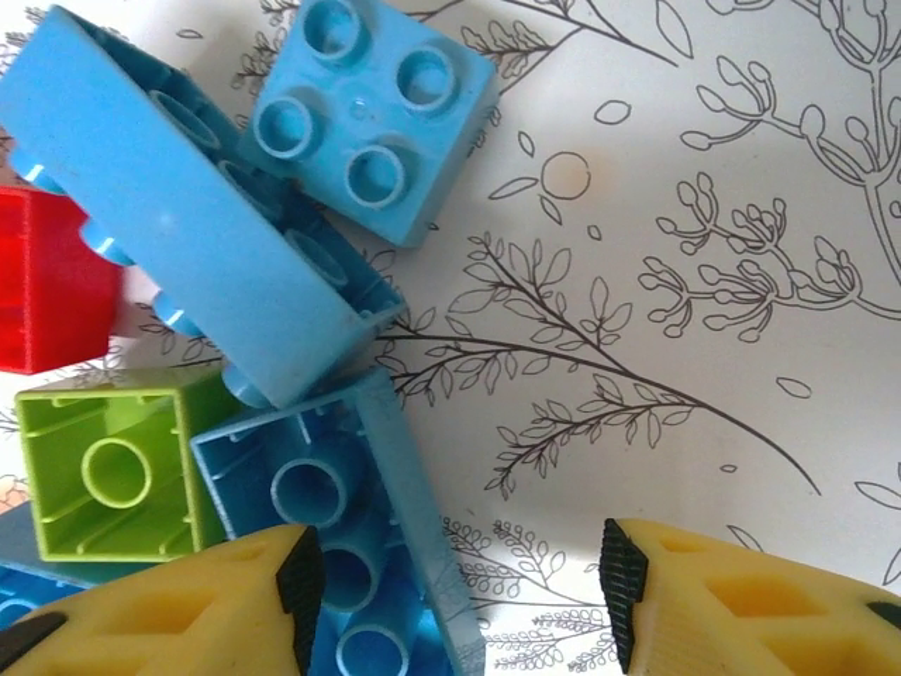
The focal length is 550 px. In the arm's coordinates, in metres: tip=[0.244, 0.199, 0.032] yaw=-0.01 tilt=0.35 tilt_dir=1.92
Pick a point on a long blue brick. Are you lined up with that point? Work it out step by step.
Long blue brick: at (185, 211)
Going straight down, the gripper lands at: (472, 498)
Offset right in the picture ≈ -0.038 m
Offset up in the picture ≈ 0.056 m
Picture right, in the arm's axes = (cos(yaw), sin(yaw)) = (cos(-0.01), sin(-0.01)) = (1.000, -0.010)
Picture up, in the arm's axes = (-sin(yaw), cos(yaw)) = (0.010, 1.000)
Move = offset right · picture right + offset up · picture up = -0.038 · (1.000, -0.010) + 0.056 · (0.010, 1.000) = (-0.037, 0.056) m
Goal = tip + move = (0.244, 0.199) + (-0.037, 0.056) = (0.207, 0.255) m
Distance to move = √((-0.037)² + 0.056²) = 0.067 m
Lined up (within 0.02 m)? 0.067 ≥ 0.02, so no
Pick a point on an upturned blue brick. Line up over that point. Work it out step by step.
Upturned blue brick: at (339, 523)
Going straight down, the gripper lands at: (472, 498)
Offset right in the picture ≈ -0.021 m
Offset up in the picture ≈ 0.003 m
Picture right, in the arm's axes = (cos(yaw), sin(yaw)) = (cos(-0.01), sin(-0.01)) = (1.000, -0.010)
Picture up, in the arm's axes = (-sin(yaw), cos(yaw)) = (0.010, 1.000)
Move = offset right · picture right + offset up · picture up = -0.021 · (1.000, -0.010) + 0.003 · (0.010, 1.000) = (-0.021, 0.003) m
Goal = tip + move = (0.244, 0.199) + (-0.021, 0.003) = (0.223, 0.202) m
Distance to move = √((-0.021)² + 0.003²) = 0.021 m
Lined up already (within 0.02 m)? 0.021 ≥ 0.02, so no
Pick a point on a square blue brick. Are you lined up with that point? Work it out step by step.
Square blue brick: at (373, 119)
Going straight down, the gripper lands at: (472, 498)
Offset right in the picture ≈ -0.012 m
Offset up in the picture ≈ 0.070 m
Picture right, in the arm's axes = (cos(yaw), sin(yaw)) = (cos(-0.01), sin(-0.01)) = (1.000, -0.010)
Picture up, in the arm's axes = (-sin(yaw), cos(yaw)) = (0.010, 1.000)
Move = offset right · picture right + offset up · picture up = -0.012 · (1.000, -0.010) + 0.070 · (0.010, 1.000) = (-0.011, 0.070) m
Goal = tip + move = (0.244, 0.199) + (-0.011, 0.070) = (0.233, 0.269) m
Distance to move = √((-0.011)² + 0.070²) = 0.071 m
Lined up (within 0.02 m)? 0.071 ≥ 0.02, so no
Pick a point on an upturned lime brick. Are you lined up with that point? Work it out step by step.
Upturned lime brick: at (106, 472)
Going straight down, the gripper lands at: (472, 498)
Offset right in the picture ≈ -0.065 m
Offset up in the picture ≈ 0.011 m
Picture right, in the arm's axes = (cos(yaw), sin(yaw)) = (cos(-0.01), sin(-0.01)) = (1.000, -0.010)
Picture up, in the arm's axes = (-sin(yaw), cos(yaw)) = (0.010, 1.000)
Move = offset right · picture right + offset up · picture up = -0.065 · (1.000, -0.010) + 0.011 · (0.010, 1.000) = (-0.065, 0.012) m
Goal = tip + move = (0.244, 0.199) + (-0.065, 0.012) = (0.179, 0.211) m
Distance to move = √((-0.065)² + 0.012²) = 0.066 m
Lined up (within 0.02 m)? 0.066 ≥ 0.02, so no
